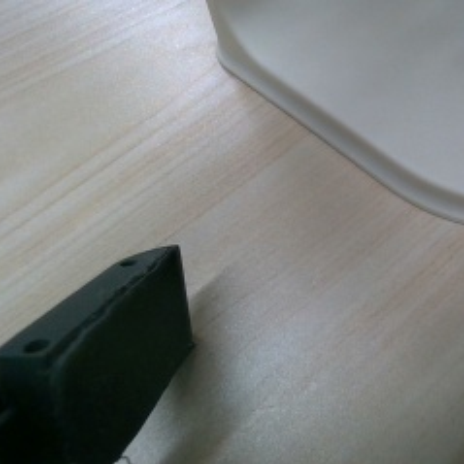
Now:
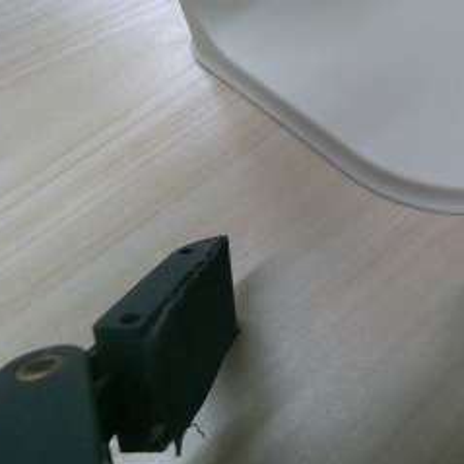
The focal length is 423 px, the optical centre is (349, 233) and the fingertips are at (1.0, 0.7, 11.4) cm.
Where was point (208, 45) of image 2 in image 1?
[234, 46]
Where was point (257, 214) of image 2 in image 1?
[284, 231]
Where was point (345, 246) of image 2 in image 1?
[382, 265]
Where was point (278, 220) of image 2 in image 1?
[307, 237]
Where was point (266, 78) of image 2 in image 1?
[295, 81]
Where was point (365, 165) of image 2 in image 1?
[403, 175]
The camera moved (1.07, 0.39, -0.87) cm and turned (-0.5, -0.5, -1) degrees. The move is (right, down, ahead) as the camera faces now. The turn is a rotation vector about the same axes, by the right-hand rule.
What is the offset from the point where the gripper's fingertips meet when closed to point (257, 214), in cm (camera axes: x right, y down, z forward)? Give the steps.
Same point in image 1: (284, 231)
Lens distortion: small
Corrected for the turn = (284, 231) rotated by (0.5, 0.5, 1) degrees = (288, 226)
Disparity in x = 288 − 257 = 31 px
Pixels from centre = 288 − 349 = -61 px
Depth = (focal length × move right − pixels from centre × move ahead) / disparity = (423 × 1.07 − (-61) × (-0.87)) / 31 = (452.61 − 53.07) / 31 = 399.54 / 31 = 12.9 cm
Right of the camera = (x − centre x) × depth / focal length = (257 − 349) × 12.9 / 423 = -2.8 cm
Down from the camera = (y − centre y) × depth / focal length = (214 − 233) × 12.9 / 423 = -0.6 cm
Offset = (right, down, depth) − fingertips = (-2.8, -0.6, 12.9) − (1.0, 0.7, 11.4) = (-3.8, -1.3, 1.5) cm
Between the fingers? no
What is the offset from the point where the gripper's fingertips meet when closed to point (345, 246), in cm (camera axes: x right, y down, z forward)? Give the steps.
Same point in image 1: (382, 265)
Lens distortion: small
Corrected for the turn = (382, 265) rotated by (0.5, 0.5, 1) degrees = (385, 262)
Disparity in x = 385 − 345 = 40 px
Pixels from centre = 385 − 349 = 36 px
Depth = (focal length × move right − pixels from centre × move ahead) / disparity = (423 × 1.07 − 36 × (-0.87)) / 40 = (452.61 − (-31.32)) / 40 = 483.93 / 40 = 12.1 cm
Right of the camera = (x − centre x) × depth / focal length = (345 − 349) × 12.1 / 423 = -0.1 cm
Down from the camera = (y − centre y) × depth / focal length = (246 − 233) × 12.1 / 423 = 0.4 cm
Offset = (right, down, depth) − fingertips = (-0.1, 0.4, 12.1) − (1.0, 0.7, 11.4) = (-1.1, -0.3, 0.7) cm
Between the fingers? maybe
